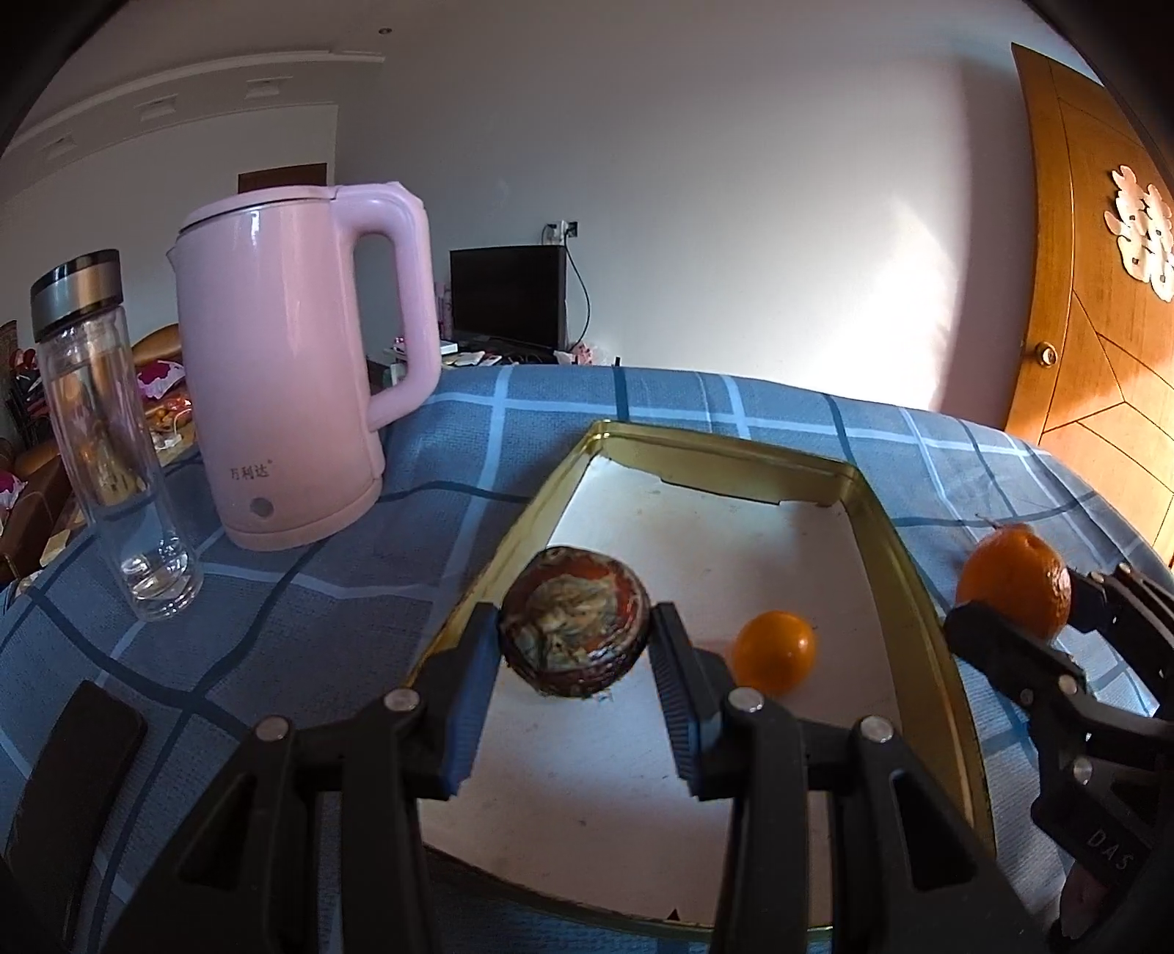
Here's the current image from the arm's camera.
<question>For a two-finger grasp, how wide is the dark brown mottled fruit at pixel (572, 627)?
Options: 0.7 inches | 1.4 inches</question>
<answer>1.4 inches</answer>
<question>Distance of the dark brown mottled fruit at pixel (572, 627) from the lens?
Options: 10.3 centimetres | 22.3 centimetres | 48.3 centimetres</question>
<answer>10.3 centimetres</answer>
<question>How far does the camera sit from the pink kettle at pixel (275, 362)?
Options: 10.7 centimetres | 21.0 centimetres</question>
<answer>21.0 centimetres</answer>
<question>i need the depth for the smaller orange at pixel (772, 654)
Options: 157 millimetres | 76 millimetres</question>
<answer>157 millimetres</answer>
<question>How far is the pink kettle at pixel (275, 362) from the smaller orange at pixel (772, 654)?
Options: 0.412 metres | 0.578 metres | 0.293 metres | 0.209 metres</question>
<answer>0.293 metres</answer>
